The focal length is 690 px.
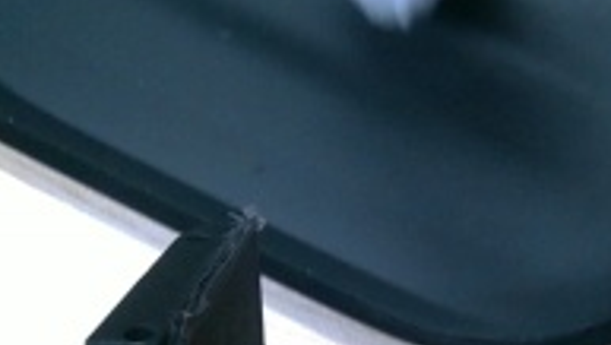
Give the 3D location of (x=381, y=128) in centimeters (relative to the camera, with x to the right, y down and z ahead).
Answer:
(2.4, -1.4, 21.5)

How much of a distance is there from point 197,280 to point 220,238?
13 mm

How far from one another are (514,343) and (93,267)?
0.451ft

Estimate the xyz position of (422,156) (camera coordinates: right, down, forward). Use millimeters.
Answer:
(36, -5, 212)

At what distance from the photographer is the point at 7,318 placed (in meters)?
0.24

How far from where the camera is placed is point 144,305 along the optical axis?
76 millimetres

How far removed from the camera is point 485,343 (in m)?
0.20

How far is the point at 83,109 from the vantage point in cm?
23.7

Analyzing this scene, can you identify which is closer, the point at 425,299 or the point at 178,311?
the point at 178,311

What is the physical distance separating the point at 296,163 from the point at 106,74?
0.07m

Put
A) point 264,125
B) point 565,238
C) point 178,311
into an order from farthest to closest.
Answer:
point 264,125 > point 565,238 > point 178,311

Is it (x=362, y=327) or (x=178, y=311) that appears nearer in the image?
(x=178, y=311)

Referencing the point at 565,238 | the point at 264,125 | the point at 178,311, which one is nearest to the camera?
the point at 178,311

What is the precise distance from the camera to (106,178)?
0.23 metres

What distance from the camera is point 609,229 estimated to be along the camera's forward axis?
0.649ft

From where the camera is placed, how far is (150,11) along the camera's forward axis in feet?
0.77

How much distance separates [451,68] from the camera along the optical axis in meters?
0.21

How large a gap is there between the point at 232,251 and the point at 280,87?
0.14m

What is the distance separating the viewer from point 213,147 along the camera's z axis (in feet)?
0.74

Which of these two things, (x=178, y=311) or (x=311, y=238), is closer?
(x=178, y=311)

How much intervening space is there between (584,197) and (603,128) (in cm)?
2.2

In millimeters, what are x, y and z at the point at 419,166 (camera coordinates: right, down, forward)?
(35, -2, 212)

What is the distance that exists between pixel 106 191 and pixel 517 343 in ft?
0.46
